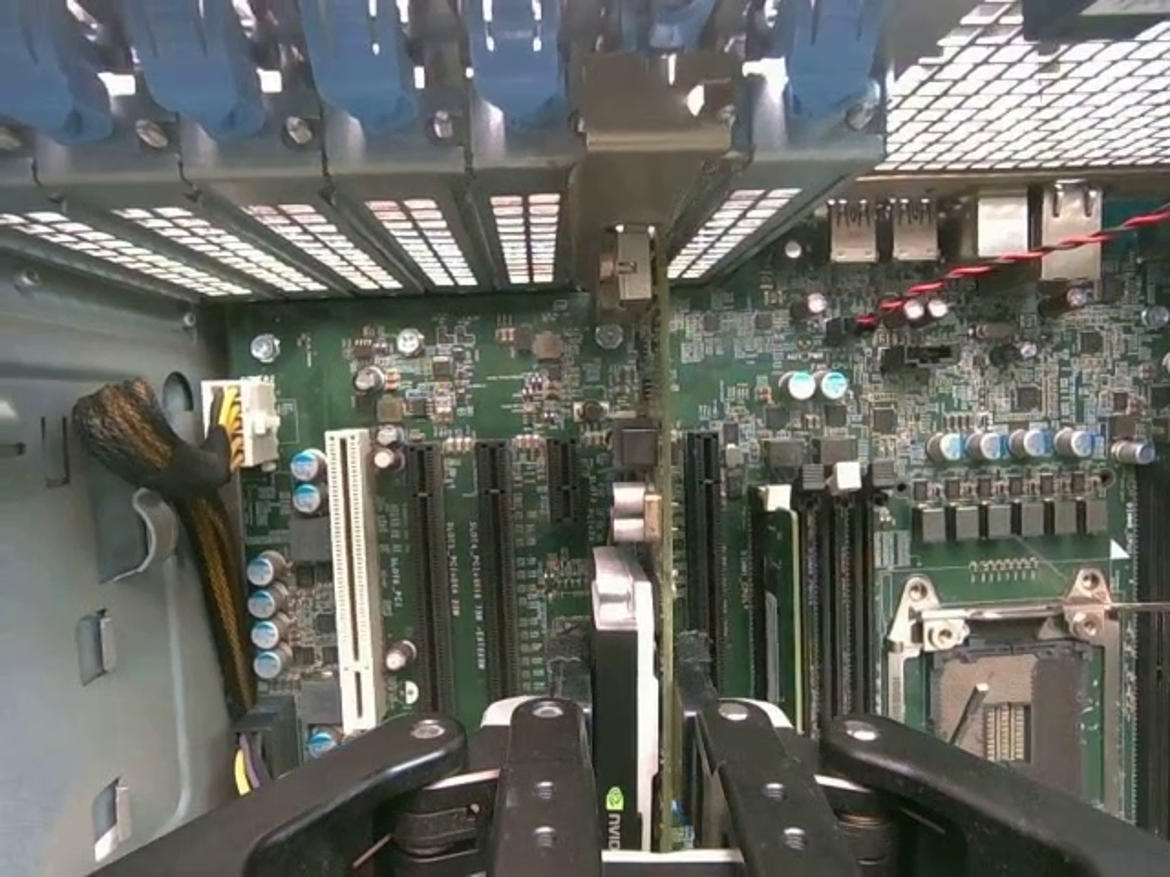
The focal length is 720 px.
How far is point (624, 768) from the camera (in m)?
0.127
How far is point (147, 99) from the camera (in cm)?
9.8
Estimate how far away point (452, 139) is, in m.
0.103
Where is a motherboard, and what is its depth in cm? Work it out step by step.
Location: (900, 519)
Edges: (241, 487), (1138, 527)
Apparent span = sqrt((1138 - 241)^2 + (527 - 487)^2) = 898 px
Actual span: about 27.7 cm
Distance = focal length * actual span / apparent span = 720 * 27.7 / 898 = 22.2 cm
